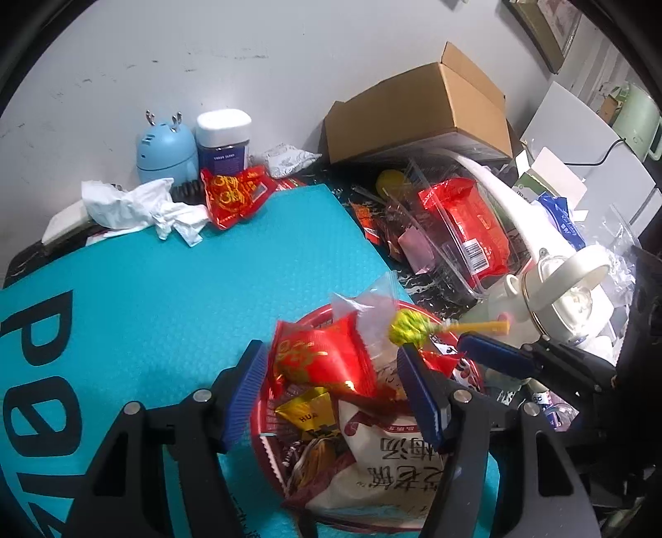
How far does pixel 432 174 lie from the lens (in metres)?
0.317

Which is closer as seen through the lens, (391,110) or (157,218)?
(157,218)

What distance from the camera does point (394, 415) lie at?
0.105 metres

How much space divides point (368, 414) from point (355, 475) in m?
0.031

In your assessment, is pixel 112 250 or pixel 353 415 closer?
pixel 353 415

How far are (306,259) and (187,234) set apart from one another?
13.5cm

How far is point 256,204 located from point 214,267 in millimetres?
85

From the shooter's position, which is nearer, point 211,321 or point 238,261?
point 211,321

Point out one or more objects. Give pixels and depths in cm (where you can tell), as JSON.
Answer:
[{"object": "white-lidded jar", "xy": [224, 139], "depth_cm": 25.6}, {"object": "teal mat", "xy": [166, 290], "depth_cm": 21.5}, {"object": "blue round gadget", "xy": [166, 153], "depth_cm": 22.0}, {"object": "red basket", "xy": [315, 321]}, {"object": "clear plastic bag", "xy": [368, 308]}, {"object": "yellow packet", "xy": [308, 416], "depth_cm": 15.7}]

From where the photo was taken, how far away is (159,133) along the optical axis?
0.206 metres

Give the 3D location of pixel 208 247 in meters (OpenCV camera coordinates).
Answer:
(-0.133, -0.036, 0.255)

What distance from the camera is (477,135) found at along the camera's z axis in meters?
0.235

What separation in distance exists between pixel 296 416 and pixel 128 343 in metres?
0.168

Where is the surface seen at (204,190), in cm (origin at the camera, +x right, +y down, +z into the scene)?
(-14.8, -10.5, 26.0)

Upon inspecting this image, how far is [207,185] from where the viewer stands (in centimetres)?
26.3

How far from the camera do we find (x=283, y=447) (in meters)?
0.114

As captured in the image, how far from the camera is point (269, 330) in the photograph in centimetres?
22.5

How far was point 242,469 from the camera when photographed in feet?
0.490
